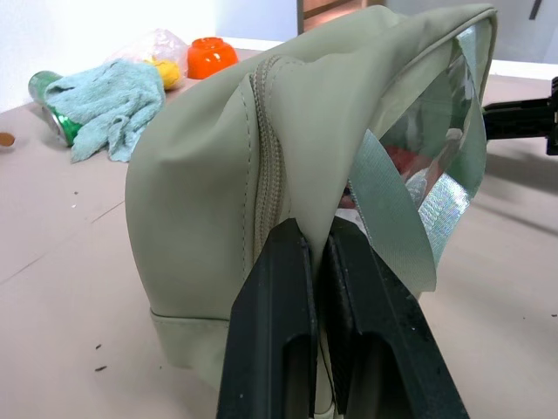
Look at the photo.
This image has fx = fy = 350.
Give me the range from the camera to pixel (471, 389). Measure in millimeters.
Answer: 171 mm
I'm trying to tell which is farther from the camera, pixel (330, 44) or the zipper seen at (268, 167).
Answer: pixel (330, 44)
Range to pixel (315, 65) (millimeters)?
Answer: 104 mm
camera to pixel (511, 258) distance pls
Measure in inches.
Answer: 9.5 in
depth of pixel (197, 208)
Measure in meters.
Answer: 0.108 m
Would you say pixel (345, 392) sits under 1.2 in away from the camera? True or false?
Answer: false
